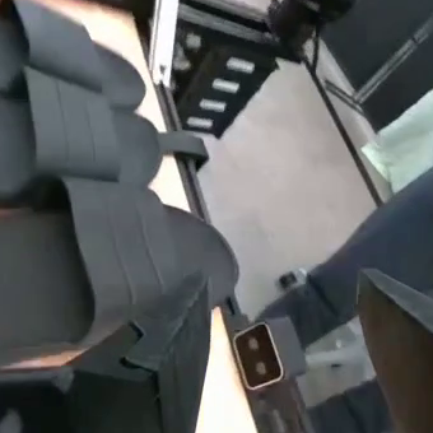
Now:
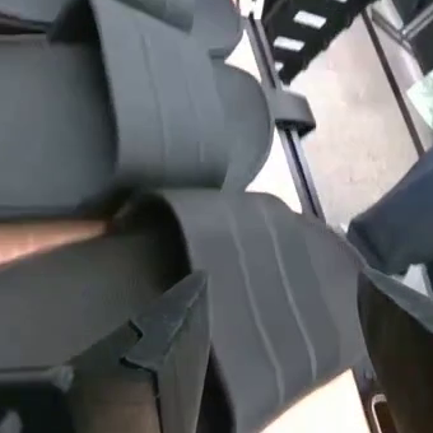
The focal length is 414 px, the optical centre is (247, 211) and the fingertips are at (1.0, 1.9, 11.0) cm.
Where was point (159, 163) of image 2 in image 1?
[63, 160]
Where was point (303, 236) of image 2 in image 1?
[169, 221]
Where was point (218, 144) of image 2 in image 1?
[111, 157]
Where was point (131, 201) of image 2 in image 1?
[46, 188]
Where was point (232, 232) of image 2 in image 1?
[111, 210]
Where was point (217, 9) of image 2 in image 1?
[127, 78]
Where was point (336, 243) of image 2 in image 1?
[208, 232]
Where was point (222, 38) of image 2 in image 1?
[130, 97]
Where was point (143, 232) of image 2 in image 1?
[59, 212]
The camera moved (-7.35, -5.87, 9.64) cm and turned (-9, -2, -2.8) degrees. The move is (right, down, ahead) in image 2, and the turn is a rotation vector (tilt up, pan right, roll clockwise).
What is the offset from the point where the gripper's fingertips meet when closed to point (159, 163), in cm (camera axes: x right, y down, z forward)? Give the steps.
Same point in image 1: (63, 160)
Lens distortion: small
Corrected for the turn = (63, 160) rotated by (9, 2, 2.8) degrees = (79, 85)
Disparity in x = 79 − 159 = -80 px
Pixels from centre = 79 − 247 = -168 px
Depth = (focal length × move right − pixels from centre × move ahead) / disparity = (414 × (-7.35) − (-168) × 9.64) / (-80) = (-3042.9 − (-1619.52)) / (-80) = -1423.38 / (-80) = 17.8 cm
Right of the camera = (x − centre x) × depth / focal length = (159 − 247) × 17.8 / 414 = -3.8 cm
Down from the camera = (y − centre y) × depth / focal length = (163 − 211) × 17.8 / 414 = -2.1 cm
From the fingertips = (right, down, depth) − fingertips = (-3.8, -2.1, 17.8) − (1.0, 1.9, 11.0) = (-4.8, -4.0, 6.8) cm
Is that point where the fingertips would close? no
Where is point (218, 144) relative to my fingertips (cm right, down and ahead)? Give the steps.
Same point in image 1: (111, 157)
Lens distortion: small
Corrected for the turn = (111, 157) rotated by (9, 2, 2.8) degrees = (127, 83)
Disparity in x = 127 − 218 = -91 px
Pixels from centre = 127 − 247 = -120 px
Depth = (focal length × move right − pixels from centre × move ahead) / disparity = (414 × (-7.35) − (-120) × 9.64) / (-91) = (-3042.9 − (-1156.8)) / (-91) = -1886.1 / (-91) = 20.7 cm
Right of the camera = (x − centre x) × depth / focal length = (218 − 247) × 20.7 / 414 = -1.4 cm
Down from the camera = (y − centre y) × depth / focal length = (144 − 211) × 20.7 / 414 = -3.3 cm
From the fingertips = (right, down, depth) − fingertips = (-1.4, -3.3, 20.7) − (1.0, 1.9, 11.0) = (-2.4, -5.2, 9.7) cm
Is that point where the fingertips would close? no
